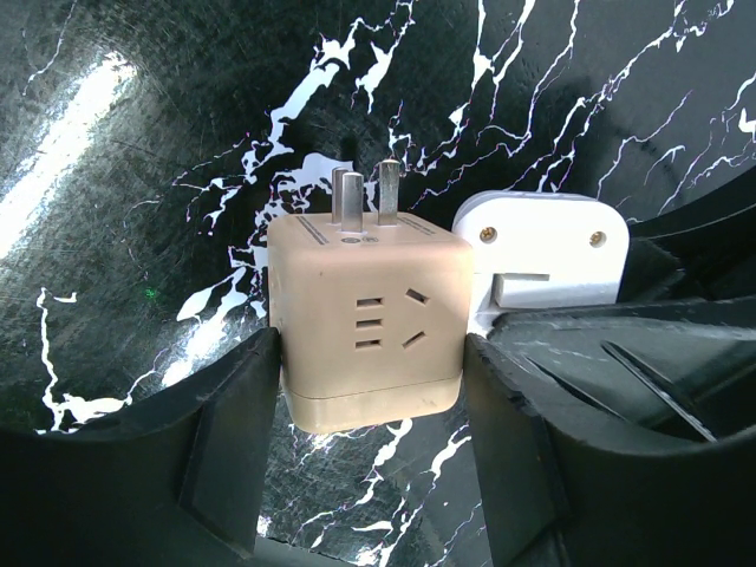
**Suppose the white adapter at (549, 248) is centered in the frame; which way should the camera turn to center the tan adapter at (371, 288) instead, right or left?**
left

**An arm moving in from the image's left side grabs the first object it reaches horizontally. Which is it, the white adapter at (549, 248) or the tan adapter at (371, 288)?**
the tan adapter

